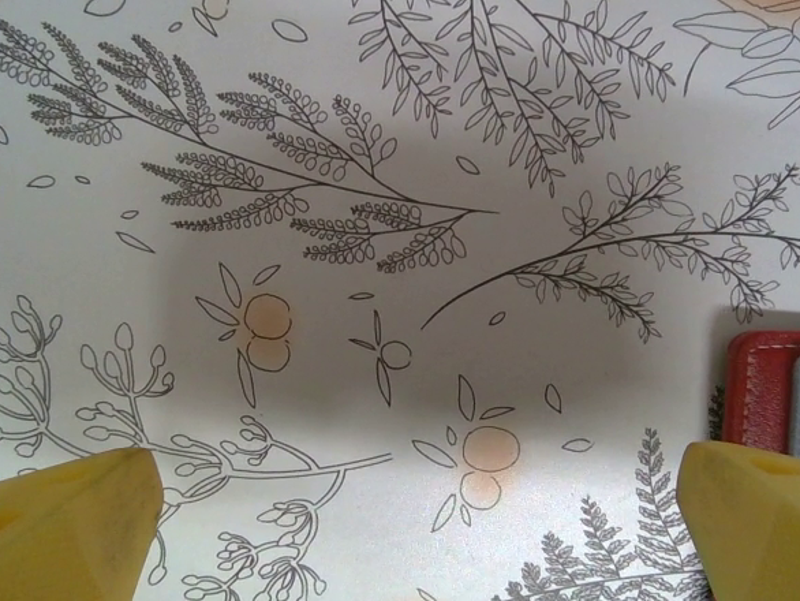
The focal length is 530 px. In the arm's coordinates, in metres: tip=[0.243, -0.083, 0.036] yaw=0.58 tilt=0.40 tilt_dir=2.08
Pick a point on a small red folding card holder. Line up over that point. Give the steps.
Small red folding card holder: at (761, 358)
Going straight down, the gripper lands at: (419, 421)
Error right in the image ~ 0.075 m
Error up in the image ~ 0.013 m
Image right, in the arm's axes = (cos(yaw), sin(yaw)) = (cos(0.58), sin(0.58)) = (0.836, 0.548)
Image up, in the arm's axes = (-sin(yaw), cos(yaw)) = (-0.548, 0.836)
Move = error right * image right + error up * image up = 0.075 * (0.836, 0.548) + 0.013 * (-0.548, 0.836) = (0.056, 0.052) m
Goal = tip + move = (0.243, -0.083) + (0.056, 0.052) = (0.299, -0.031) m
Distance to move = sqrt(0.056**2 + 0.052**2) = 0.076 m
Already lined up (within 0.02 m)? 0.076 >= 0.02, so no
